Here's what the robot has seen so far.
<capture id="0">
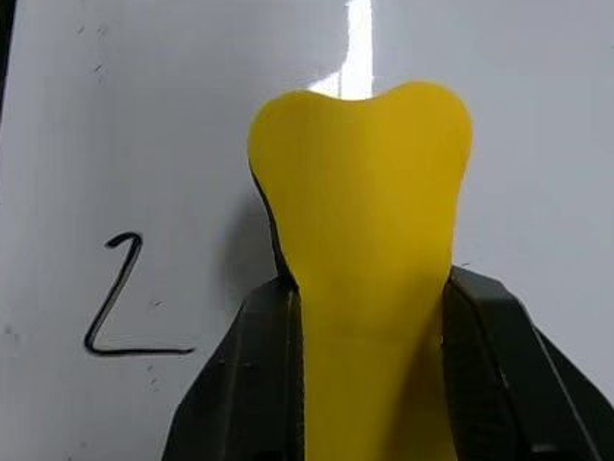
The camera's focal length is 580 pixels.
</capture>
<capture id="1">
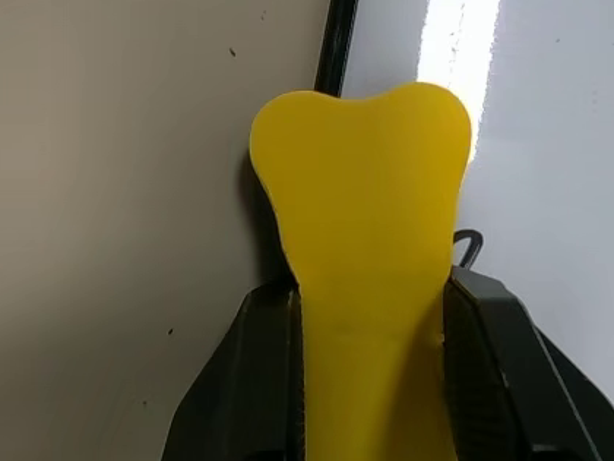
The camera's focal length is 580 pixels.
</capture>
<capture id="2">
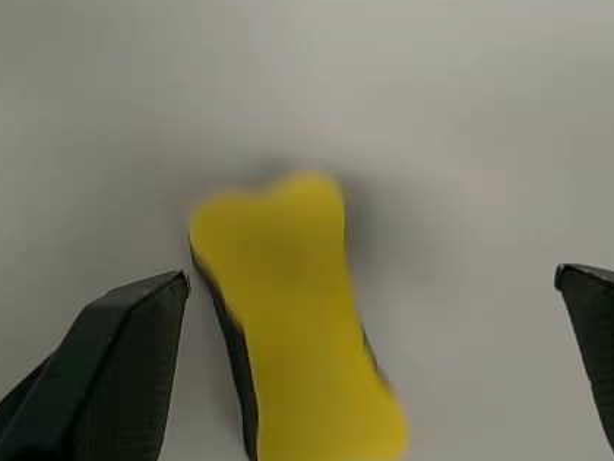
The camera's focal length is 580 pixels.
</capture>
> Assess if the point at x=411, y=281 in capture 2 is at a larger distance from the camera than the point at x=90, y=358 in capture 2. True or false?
True
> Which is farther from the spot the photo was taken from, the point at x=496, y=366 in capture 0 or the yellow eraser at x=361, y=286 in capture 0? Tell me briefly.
The yellow eraser at x=361, y=286 in capture 0 is the more distant one.
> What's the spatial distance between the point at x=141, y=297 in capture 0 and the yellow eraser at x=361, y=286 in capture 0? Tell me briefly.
About 2.2 inches, straight-line.
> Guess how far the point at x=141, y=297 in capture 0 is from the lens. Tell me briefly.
It's about 5.0 inches away.
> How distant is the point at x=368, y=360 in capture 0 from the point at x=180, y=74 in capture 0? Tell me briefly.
The distance is about 3.3 inches.
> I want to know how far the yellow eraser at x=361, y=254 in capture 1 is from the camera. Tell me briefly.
The depth is 3.5 inches.
